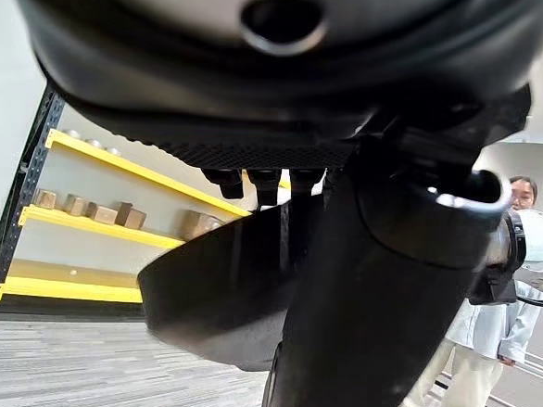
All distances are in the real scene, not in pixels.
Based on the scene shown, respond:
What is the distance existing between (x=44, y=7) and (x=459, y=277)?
0.317 feet

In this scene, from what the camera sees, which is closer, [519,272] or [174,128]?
[174,128]

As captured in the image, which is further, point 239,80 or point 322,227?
point 322,227

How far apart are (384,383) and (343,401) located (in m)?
0.016

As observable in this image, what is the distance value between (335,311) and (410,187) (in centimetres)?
3.8

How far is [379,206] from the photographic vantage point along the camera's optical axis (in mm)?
65

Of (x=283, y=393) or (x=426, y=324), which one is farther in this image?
(x=283, y=393)

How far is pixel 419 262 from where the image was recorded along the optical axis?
64 millimetres

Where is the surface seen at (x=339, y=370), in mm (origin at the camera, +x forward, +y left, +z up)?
(80, -20, -50)

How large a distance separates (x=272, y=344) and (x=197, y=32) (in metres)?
0.152

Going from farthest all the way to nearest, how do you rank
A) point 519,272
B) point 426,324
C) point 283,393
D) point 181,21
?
1. point 519,272
2. point 283,393
3. point 426,324
4. point 181,21

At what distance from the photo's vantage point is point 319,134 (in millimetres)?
63

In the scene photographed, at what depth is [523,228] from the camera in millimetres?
241

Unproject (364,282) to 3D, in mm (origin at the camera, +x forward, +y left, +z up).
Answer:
(70, -24, -20)

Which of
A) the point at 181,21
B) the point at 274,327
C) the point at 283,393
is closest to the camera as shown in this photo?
the point at 181,21

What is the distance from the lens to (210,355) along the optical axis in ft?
0.539

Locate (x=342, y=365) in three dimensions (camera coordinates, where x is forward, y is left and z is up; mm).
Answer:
(79, -21, -48)

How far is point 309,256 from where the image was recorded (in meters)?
0.087

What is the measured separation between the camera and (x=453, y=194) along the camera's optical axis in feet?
0.216

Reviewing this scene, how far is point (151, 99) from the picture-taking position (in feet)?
0.196

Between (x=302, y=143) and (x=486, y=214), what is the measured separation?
0.045 m

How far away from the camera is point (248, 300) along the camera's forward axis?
137 millimetres
